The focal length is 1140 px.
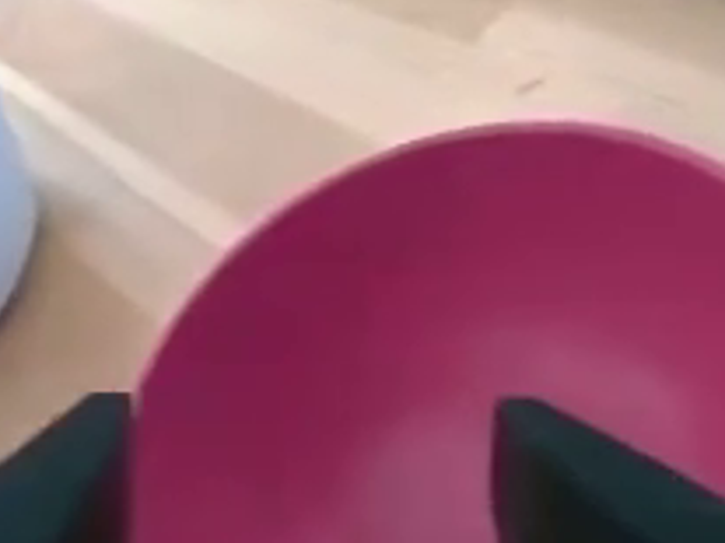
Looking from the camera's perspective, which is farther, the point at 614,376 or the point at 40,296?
the point at 40,296

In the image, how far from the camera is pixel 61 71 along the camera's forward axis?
48.7cm

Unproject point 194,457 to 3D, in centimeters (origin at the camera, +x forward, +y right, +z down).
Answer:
(26.2, -4.0, 4.3)

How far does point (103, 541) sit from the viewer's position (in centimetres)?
8.4

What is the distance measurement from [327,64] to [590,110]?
0.347ft

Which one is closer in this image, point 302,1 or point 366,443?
point 366,443

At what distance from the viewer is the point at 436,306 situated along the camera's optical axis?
0.930ft

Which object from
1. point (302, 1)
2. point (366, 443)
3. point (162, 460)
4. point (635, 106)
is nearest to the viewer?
point (162, 460)

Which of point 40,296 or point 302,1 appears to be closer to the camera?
point 40,296

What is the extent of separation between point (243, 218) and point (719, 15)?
16.2 cm

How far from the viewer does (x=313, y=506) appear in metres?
0.28

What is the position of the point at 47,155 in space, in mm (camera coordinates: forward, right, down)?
(454, -130, -48)

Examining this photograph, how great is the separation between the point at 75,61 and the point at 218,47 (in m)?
0.08

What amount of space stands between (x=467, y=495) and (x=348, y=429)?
0.108 feet

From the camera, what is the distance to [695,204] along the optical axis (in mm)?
237

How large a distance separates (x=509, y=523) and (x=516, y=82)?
0.29 meters

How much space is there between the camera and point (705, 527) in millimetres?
81

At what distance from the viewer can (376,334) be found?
285 mm

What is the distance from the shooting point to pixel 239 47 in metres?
0.45

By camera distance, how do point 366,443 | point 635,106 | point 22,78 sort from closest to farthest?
point 366,443, point 635,106, point 22,78

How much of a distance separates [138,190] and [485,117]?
0.13 m

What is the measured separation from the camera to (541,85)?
0.37 metres

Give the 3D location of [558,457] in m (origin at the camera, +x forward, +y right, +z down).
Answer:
(0.094, 0.015, 0.015)
